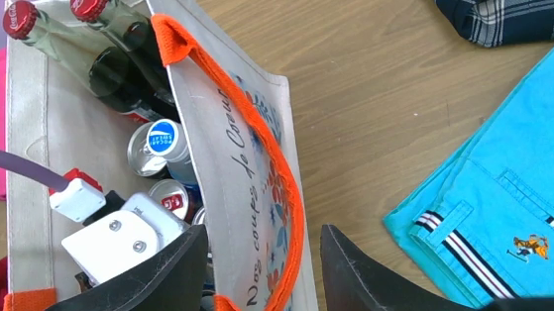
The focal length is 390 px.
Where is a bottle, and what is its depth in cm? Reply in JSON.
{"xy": [100, 65], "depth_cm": 34.1}
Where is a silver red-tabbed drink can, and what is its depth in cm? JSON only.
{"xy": [147, 164], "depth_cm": 37.9}
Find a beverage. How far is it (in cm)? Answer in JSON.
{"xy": [95, 4], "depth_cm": 24.4}
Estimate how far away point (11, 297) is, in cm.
26.8
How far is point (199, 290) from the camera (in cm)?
13.5
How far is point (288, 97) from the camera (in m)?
0.498
